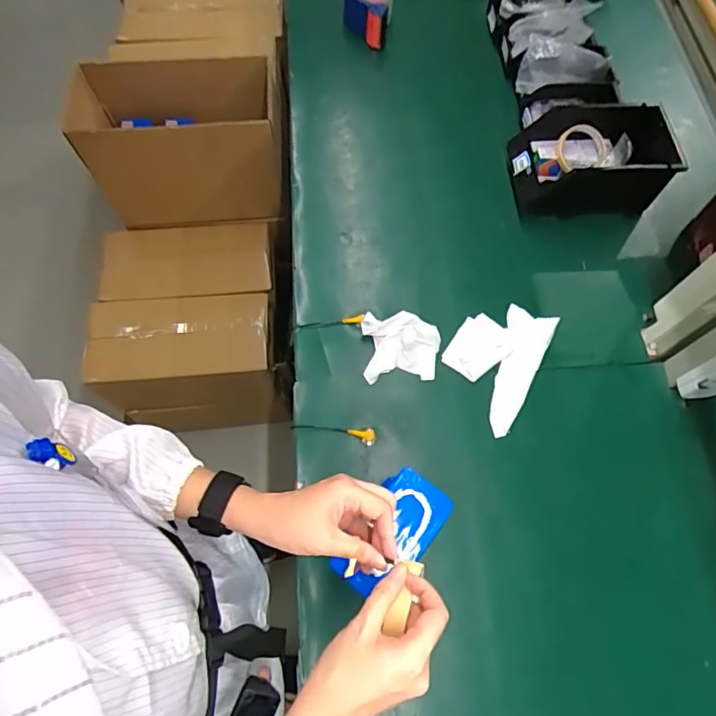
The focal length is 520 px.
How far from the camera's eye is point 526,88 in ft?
3.48

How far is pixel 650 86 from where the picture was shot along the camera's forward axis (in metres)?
1.18

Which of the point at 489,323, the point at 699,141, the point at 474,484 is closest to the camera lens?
the point at 474,484

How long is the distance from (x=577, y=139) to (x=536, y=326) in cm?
38.9

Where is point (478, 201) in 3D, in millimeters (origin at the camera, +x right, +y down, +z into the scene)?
(218, -284, 935)

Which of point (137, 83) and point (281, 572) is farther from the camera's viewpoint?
point (281, 572)

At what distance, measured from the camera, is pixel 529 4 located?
1162 mm

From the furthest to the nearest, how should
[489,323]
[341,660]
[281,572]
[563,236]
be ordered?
[281,572], [563,236], [489,323], [341,660]

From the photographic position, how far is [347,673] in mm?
391

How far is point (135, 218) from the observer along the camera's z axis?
54.76 inches

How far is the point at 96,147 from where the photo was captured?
1.17 metres

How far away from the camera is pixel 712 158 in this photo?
109.3 cm

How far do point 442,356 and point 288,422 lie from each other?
91.0cm

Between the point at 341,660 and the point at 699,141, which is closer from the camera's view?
the point at 341,660

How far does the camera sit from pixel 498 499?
2.485ft

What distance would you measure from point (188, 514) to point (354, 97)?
1.01 metres

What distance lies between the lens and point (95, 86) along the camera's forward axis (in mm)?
1262

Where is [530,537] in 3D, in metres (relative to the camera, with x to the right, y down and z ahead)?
(0.246, 0.256, 0.738)

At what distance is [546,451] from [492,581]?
202mm

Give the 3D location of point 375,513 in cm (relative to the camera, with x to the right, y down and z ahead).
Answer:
(1.6, 13.9, 46.3)

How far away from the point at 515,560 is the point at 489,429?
0.19m

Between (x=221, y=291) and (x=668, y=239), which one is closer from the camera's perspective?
(x=668, y=239)

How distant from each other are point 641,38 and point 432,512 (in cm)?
124.3
